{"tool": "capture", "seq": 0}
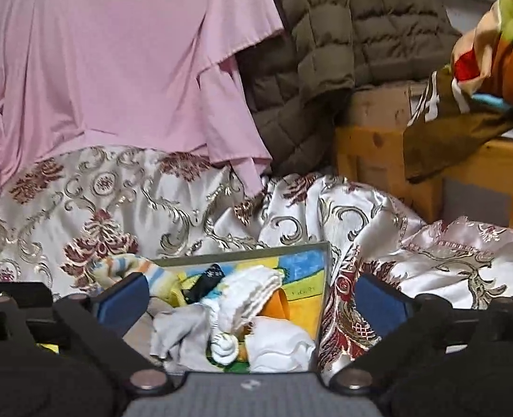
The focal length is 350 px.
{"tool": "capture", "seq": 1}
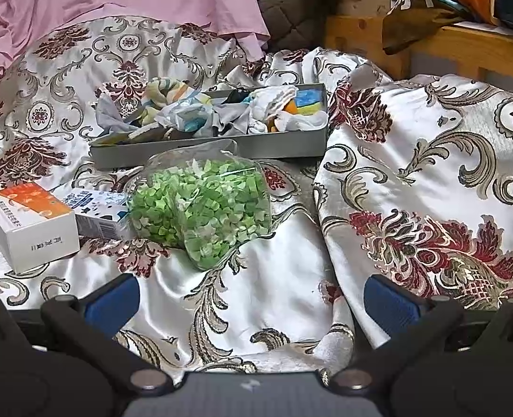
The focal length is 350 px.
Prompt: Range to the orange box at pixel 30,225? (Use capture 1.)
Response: About 26.9 centimetres.

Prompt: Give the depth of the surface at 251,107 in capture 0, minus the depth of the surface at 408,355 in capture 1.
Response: 76.5 centimetres.

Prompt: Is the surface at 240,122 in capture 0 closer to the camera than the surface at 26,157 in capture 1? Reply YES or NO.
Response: NO.

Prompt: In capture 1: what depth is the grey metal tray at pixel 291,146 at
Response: About 42.6 centimetres.

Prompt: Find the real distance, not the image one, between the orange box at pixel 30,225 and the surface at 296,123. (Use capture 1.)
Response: About 30.2 centimetres.

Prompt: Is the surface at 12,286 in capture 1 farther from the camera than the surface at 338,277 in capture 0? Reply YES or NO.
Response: NO.

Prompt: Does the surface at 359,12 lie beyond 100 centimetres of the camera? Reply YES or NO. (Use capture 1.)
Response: NO.

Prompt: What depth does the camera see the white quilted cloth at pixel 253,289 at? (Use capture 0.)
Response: About 35.3 centimetres.

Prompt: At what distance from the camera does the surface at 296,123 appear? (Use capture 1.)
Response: About 39.5 centimetres.

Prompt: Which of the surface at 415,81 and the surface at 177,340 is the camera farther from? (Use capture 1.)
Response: The surface at 415,81.

